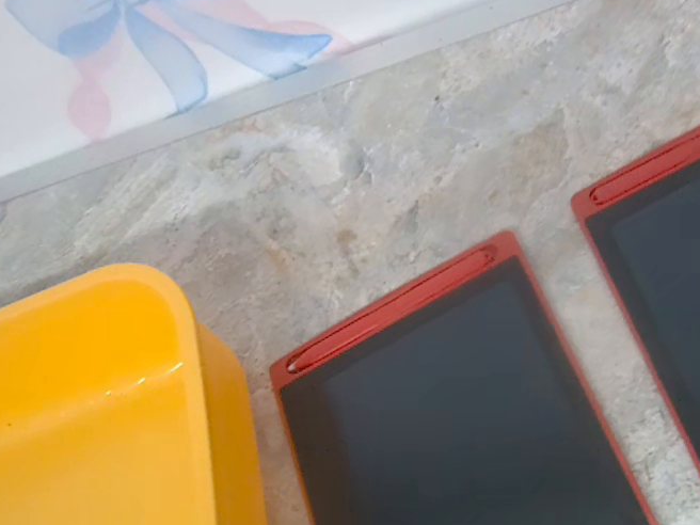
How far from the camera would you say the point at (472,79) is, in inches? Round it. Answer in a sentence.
Measured from the camera, the point at (472,79) is 17 inches away.

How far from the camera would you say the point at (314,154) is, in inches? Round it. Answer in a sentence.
Measured from the camera, the point at (314,154) is 18 inches away.

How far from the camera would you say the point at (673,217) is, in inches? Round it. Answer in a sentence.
Measured from the camera, the point at (673,217) is 13 inches away.

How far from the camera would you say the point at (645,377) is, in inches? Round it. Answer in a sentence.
Measured from the camera, the point at (645,377) is 12 inches away.

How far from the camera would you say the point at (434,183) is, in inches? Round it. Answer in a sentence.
Measured from the camera, the point at (434,183) is 16 inches away.

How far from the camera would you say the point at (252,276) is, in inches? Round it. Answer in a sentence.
Measured from the camera, the point at (252,276) is 17 inches away.

